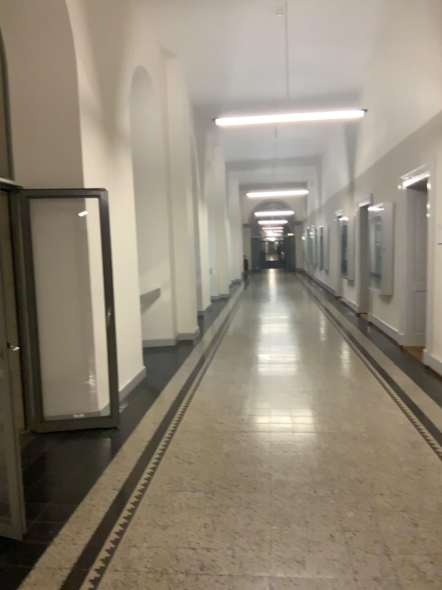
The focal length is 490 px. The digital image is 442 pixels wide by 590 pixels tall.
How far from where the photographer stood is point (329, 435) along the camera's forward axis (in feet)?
13.0

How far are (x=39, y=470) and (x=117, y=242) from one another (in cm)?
233

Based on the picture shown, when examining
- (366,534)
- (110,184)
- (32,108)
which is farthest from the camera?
(110,184)

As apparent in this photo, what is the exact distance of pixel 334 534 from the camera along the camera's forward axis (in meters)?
2.63

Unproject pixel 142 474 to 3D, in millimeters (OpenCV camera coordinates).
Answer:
(-538, 1295, 3404)

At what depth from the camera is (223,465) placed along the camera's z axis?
3504 millimetres

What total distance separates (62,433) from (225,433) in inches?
54.7

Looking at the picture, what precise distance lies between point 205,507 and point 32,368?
2.19m

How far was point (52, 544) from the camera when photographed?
8.66 ft

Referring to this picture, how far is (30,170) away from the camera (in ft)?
13.9

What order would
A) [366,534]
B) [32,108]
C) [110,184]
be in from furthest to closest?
[110,184] → [32,108] → [366,534]

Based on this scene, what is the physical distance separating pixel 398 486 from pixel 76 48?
436 centimetres

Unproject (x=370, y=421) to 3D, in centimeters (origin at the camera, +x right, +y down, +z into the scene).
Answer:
(130, 115, 422)

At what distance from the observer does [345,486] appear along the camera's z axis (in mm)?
3145

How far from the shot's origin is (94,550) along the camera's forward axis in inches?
102

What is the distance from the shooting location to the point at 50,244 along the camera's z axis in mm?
4336

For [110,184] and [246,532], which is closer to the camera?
[246,532]

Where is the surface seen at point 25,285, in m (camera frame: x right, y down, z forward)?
(-1.68, -0.02, 4.22)

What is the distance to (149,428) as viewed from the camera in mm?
4164

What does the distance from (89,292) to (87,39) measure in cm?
232

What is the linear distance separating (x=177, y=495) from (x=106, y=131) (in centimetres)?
338

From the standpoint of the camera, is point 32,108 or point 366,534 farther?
point 32,108
